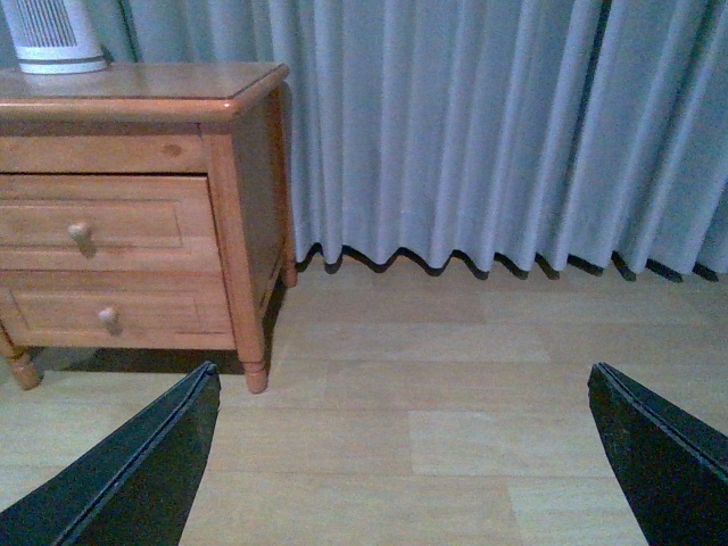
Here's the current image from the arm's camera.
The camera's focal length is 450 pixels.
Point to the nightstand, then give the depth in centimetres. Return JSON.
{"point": [245, 205], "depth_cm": 65}

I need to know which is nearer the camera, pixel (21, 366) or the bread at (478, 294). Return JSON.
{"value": null}

